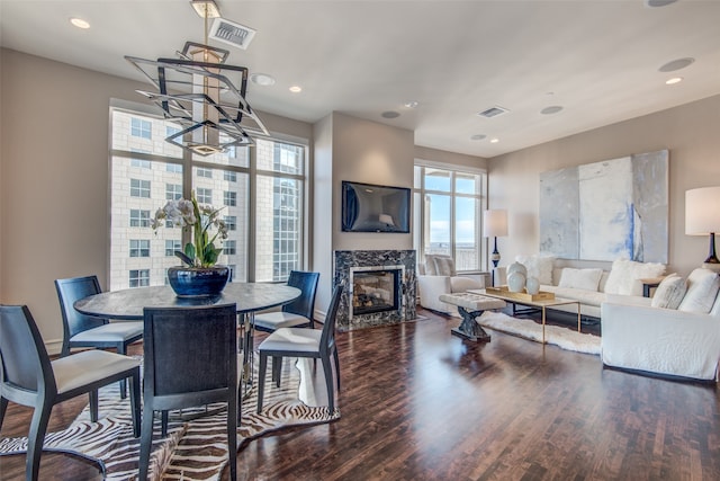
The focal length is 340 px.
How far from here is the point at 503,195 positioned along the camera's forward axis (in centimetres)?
707

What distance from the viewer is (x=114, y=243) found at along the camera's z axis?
3.83 meters

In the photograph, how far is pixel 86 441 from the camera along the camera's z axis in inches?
79.4

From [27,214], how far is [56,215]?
0.22m

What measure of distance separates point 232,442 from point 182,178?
352cm

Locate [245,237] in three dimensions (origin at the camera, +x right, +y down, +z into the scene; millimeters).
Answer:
(-1600, -47, 4750)

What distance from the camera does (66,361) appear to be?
1928 millimetres

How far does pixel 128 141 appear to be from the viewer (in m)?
3.95

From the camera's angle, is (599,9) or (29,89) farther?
(29,89)

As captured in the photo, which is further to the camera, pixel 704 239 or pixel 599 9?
pixel 704 239

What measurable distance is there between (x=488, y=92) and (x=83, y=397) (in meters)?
5.02

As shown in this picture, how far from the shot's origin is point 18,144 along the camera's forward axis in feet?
10.8

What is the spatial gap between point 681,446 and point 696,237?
3692mm

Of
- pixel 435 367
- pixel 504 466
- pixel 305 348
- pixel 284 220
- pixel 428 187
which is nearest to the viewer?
pixel 504 466

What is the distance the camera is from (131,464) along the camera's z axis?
181 cm

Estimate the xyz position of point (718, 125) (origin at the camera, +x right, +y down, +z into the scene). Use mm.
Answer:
(4480, -1435, 4238)

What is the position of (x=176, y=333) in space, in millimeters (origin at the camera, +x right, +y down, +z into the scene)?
(-886, 450, 1634)

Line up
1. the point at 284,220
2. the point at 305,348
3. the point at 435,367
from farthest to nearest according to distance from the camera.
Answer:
1. the point at 284,220
2. the point at 435,367
3. the point at 305,348

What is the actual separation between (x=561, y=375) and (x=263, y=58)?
4.11m

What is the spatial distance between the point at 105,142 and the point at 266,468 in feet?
12.4

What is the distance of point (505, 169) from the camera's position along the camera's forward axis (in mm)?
7035

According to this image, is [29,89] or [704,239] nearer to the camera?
[29,89]

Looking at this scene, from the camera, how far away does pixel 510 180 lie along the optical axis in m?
6.93
